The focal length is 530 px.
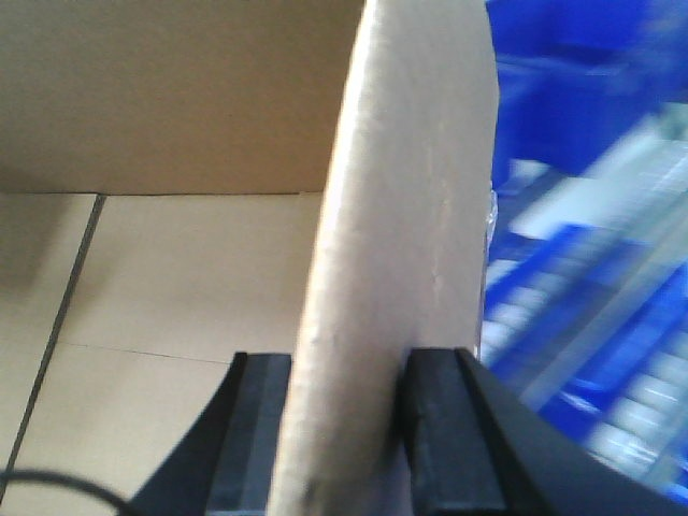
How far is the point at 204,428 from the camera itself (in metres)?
0.085

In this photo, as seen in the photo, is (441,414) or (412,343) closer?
(441,414)

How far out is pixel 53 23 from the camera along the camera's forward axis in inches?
8.92

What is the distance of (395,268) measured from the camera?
0.105m

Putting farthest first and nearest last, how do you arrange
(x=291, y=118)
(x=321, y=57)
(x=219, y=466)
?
(x=291, y=118)
(x=321, y=57)
(x=219, y=466)

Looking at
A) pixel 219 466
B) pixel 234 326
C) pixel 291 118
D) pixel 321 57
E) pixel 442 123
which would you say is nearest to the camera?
pixel 219 466

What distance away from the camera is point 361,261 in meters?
0.090

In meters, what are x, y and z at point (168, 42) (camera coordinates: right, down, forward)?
(-0.074, -0.084, 0.226)

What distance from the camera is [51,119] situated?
0.323 m

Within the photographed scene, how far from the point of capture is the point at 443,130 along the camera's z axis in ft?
0.483

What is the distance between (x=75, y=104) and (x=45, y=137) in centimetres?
6.4

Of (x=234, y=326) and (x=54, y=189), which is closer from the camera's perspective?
(x=234, y=326)

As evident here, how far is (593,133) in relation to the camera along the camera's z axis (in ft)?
2.383

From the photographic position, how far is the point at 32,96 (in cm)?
29.4

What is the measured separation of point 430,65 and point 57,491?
0.361m

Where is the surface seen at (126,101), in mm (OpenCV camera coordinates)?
(-116, -75, 286)

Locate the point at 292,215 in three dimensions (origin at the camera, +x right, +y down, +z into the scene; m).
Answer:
(-0.035, -0.018, 0.369)

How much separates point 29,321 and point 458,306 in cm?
35.6

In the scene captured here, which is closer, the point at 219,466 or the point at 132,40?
the point at 219,466

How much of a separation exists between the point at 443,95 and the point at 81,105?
0.775ft

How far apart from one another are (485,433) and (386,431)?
2.1 centimetres

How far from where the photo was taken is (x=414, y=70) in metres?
0.119

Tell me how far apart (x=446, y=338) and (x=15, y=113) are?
0.978 ft
